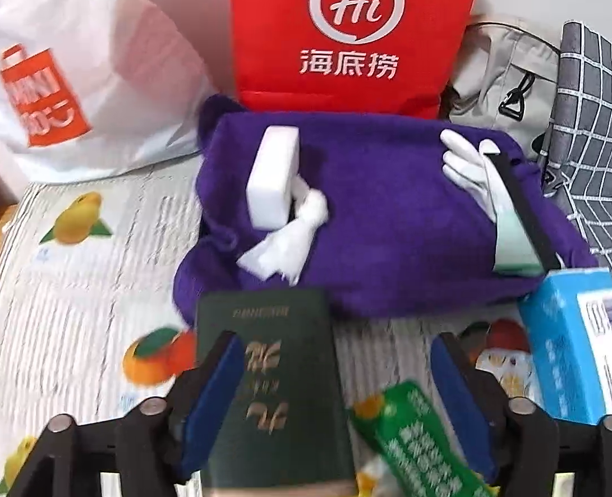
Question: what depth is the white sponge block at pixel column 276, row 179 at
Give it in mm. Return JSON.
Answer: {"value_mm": 254}

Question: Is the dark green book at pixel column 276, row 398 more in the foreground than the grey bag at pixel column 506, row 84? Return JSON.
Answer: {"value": true}

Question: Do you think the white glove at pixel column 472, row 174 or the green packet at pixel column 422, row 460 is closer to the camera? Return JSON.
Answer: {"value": "green packet"}

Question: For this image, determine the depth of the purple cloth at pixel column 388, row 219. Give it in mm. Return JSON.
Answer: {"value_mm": 303}

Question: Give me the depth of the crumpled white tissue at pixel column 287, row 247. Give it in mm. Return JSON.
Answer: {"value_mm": 265}

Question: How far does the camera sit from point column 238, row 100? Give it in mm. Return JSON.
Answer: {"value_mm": 341}

